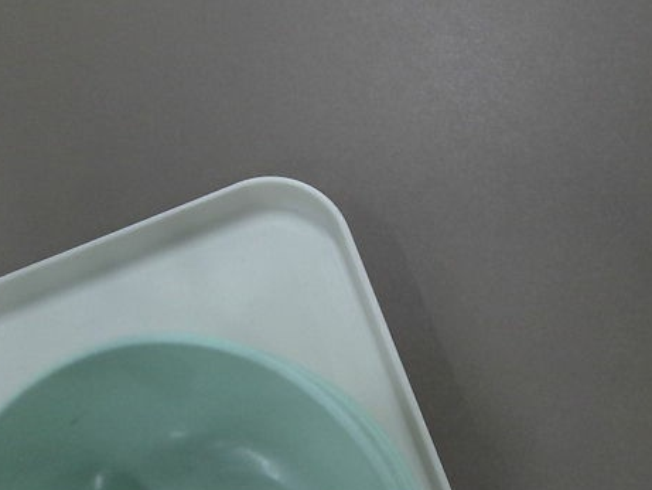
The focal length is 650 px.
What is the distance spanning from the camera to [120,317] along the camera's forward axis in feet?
0.892

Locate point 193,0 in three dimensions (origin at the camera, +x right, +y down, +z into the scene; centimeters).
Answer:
(-6.1, -11.2, 31.1)

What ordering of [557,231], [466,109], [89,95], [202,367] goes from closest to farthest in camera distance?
[202,367], [557,231], [466,109], [89,95]

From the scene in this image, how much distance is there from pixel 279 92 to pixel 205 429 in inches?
5.83

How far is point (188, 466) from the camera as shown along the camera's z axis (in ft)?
0.727

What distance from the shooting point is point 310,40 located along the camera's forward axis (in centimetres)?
29.5

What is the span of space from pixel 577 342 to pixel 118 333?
182mm

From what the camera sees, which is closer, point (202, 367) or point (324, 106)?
point (202, 367)

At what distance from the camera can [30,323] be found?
0.278 meters

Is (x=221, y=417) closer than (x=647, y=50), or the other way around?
(x=221, y=417)

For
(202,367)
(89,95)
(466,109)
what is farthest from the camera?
(89,95)

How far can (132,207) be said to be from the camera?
28.7 centimetres

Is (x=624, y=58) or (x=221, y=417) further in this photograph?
(x=624, y=58)

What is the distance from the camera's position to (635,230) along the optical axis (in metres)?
0.249

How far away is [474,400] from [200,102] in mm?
173

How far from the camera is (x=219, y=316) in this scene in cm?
26.5

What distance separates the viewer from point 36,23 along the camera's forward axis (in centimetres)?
32.2

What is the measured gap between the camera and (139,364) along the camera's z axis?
0.200m

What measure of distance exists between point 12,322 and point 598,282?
0.239 meters

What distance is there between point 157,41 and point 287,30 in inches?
2.37

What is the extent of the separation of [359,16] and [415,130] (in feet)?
0.199

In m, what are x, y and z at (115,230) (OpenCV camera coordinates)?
(-0.089, -0.006, 0.285)

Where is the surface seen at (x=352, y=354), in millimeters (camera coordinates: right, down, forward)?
(10, 43, 252)
